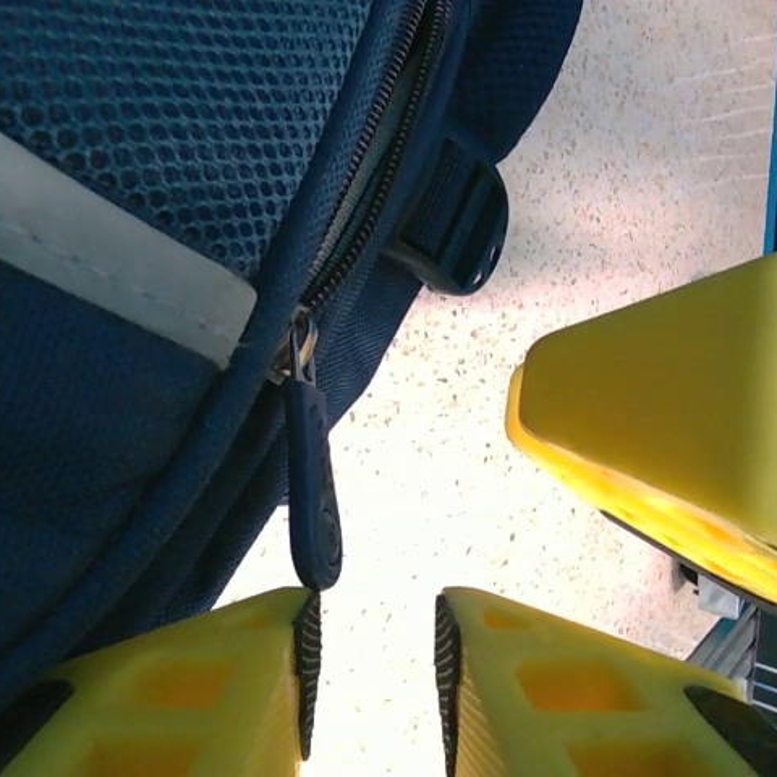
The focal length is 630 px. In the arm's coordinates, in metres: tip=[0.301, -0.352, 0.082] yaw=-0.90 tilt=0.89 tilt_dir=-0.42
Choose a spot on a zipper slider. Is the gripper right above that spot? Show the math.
Zipper slider: at (305, 534)
Where the gripper would land: (155, 523)
Offset right in the picture ≈ -0.013 m (as if seen from straight overhead; perspective puts the point's pixel right of the landing spot)
Offset up in the picture ≈ 0.016 m
Picture right, in the arm's axes = (cos(yaw), sin(yaw)) = (cos(-0.90), sin(-0.90)) = (0.622, -0.783)
Picture up, in the arm's axes = (-sin(yaw), cos(yaw)) = (0.783, 0.622)
Move = offset right × picture right + offset up × picture up = -0.013 × (0.622, -0.783) + 0.016 × (0.783, 0.622) = (0.004, 0.020) m
New position = tip + move = (0.301, -0.352) + (0.004, 0.020) = (0.305, -0.332) m
Distance to move = √(0.004² + 0.020²) = 0.02040 m
Lined up (within 0.02 m)? 0.02040 ≥ 0.02, so no
